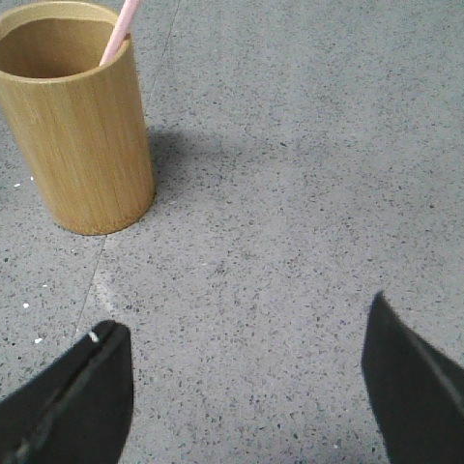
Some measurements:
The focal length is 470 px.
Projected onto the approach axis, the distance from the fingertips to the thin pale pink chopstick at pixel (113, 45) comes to 17.9 centimetres.
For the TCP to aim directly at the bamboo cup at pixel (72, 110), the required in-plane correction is 9.1 centimetres to the left and 3.7 centimetres up.
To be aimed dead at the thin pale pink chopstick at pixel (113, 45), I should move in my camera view up.
